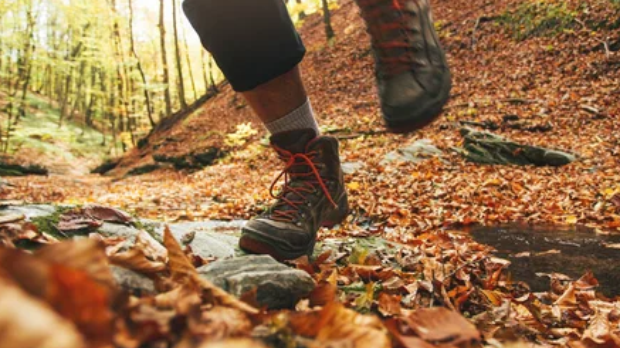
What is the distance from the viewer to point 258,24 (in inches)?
64.3

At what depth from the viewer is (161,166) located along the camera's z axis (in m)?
13.4

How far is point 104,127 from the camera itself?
109 feet

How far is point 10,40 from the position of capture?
20.0 meters

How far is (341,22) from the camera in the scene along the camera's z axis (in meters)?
18.1

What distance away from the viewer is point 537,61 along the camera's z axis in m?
9.77

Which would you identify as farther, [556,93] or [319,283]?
[556,93]

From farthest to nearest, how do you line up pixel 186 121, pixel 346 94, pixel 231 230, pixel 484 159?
1. pixel 186 121
2. pixel 346 94
3. pixel 484 159
4. pixel 231 230

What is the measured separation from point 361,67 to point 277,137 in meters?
12.4

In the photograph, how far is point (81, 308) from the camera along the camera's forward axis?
17.9 inches

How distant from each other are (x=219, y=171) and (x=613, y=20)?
31.9 feet

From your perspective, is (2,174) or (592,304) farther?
(2,174)

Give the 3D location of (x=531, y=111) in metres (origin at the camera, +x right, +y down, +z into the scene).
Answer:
(4.35, -1.23, 8.14)

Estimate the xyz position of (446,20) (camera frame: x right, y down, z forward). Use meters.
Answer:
(4.43, -4.98, 13.52)

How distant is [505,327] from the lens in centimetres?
133

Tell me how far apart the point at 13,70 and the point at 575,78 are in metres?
25.8

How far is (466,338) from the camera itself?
805mm

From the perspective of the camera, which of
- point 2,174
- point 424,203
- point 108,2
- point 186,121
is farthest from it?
point 108,2

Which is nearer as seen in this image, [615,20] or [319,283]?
[319,283]

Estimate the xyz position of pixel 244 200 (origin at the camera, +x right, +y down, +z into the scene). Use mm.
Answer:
(-846, 349, 5623)

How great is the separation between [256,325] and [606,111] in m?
8.61

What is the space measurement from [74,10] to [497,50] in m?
20.7

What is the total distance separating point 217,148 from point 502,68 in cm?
800
